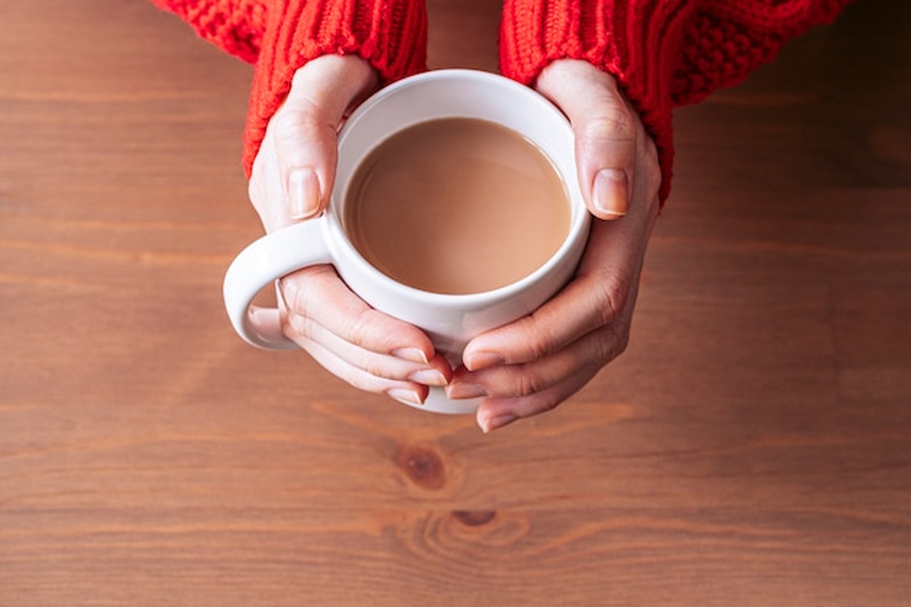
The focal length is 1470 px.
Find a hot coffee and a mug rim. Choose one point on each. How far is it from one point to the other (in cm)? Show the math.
Hot coffee: pixel (457, 205), depth ≈ 56.2 cm
Mug rim: pixel (480, 296), depth ≈ 50.7 cm
Gap across the image ≈ 3.6 cm
Depth gap = 56.2 - 50.7 = 5.5 cm
Distance = √(gap across the image² + depth gap²) = √(3.6² + 5.5²) = 6.6 cm
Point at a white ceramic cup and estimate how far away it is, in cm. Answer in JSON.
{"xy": [379, 286], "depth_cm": 51.2}
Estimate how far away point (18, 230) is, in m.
0.711
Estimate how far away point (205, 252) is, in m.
0.704
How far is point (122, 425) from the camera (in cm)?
67.5
